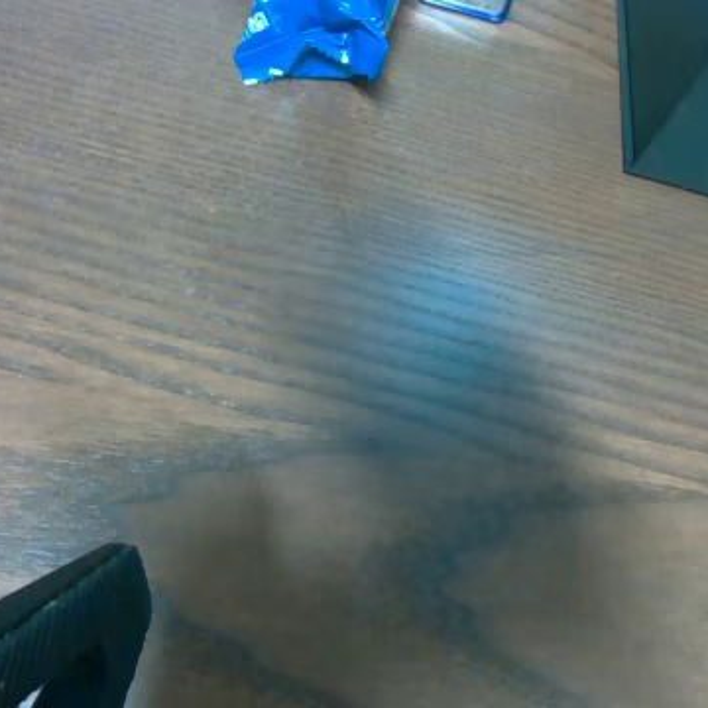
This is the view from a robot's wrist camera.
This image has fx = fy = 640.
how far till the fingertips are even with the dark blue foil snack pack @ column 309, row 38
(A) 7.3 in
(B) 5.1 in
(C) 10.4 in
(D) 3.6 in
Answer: A
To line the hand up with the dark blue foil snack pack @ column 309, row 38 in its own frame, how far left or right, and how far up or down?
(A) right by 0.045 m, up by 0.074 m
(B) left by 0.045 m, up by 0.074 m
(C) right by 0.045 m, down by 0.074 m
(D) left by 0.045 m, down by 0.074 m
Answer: B
